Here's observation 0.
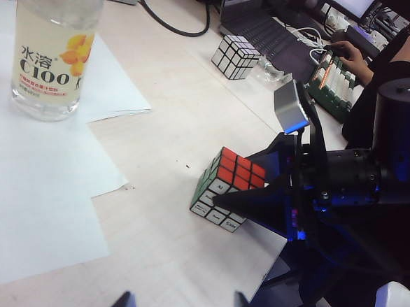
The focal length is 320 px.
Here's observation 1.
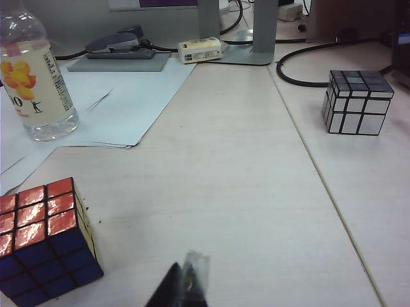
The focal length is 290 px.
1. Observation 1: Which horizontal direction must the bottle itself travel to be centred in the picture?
right
